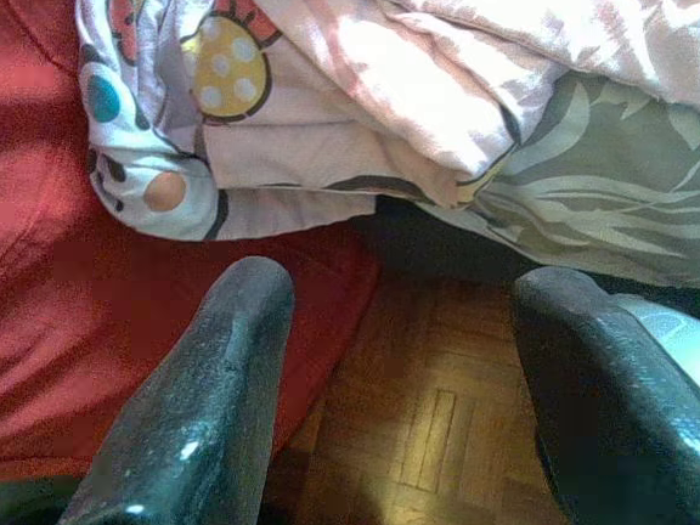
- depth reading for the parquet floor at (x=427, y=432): 24.8 inches
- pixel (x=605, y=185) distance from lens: 12.7 inches
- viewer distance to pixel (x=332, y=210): 15.9 inches
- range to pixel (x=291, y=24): 11.1 inches
